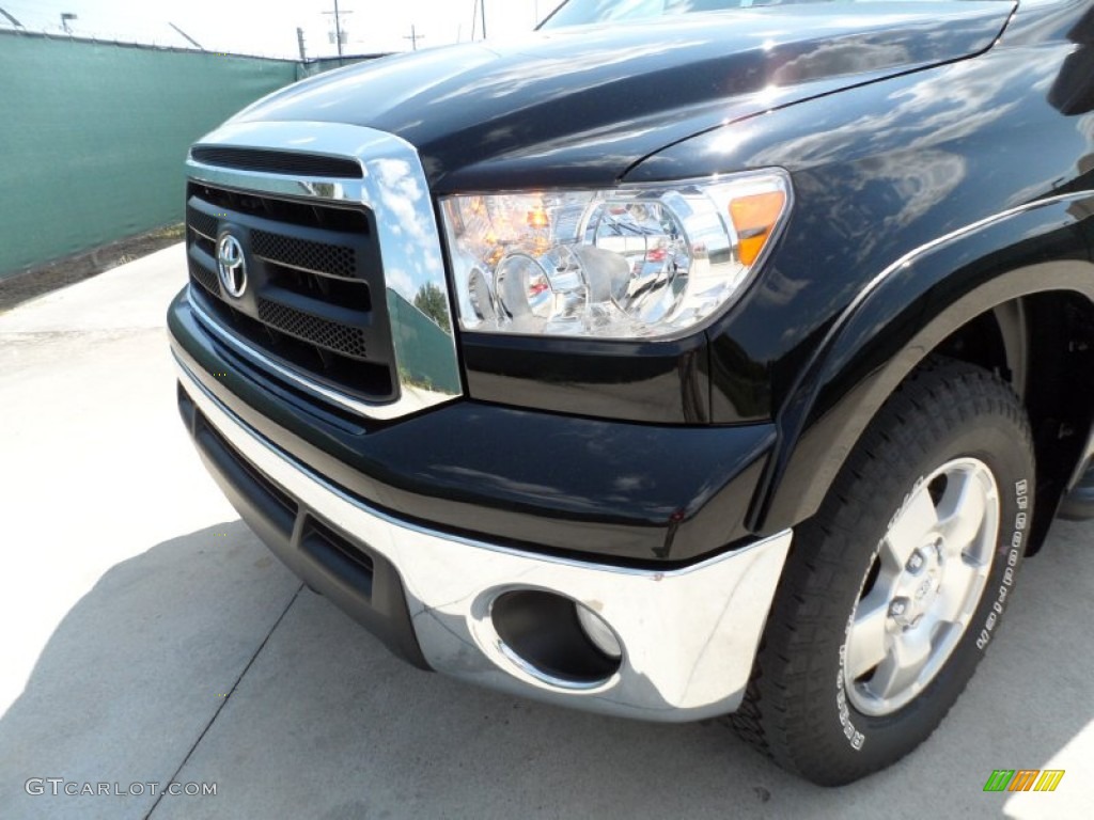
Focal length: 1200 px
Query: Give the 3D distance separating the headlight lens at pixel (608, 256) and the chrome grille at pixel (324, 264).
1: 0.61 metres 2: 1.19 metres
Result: 1: 0.61 metres
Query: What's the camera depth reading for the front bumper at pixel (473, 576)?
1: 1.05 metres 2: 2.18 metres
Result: 2: 2.18 metres
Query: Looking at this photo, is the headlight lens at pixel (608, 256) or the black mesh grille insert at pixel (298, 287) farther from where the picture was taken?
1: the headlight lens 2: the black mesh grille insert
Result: 2: the black mesh grille insert
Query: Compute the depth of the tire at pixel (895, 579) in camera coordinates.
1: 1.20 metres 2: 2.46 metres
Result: 2: 2.46 metres
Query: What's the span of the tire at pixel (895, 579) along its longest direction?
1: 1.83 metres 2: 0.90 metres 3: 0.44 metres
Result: 2: 0.90 metres
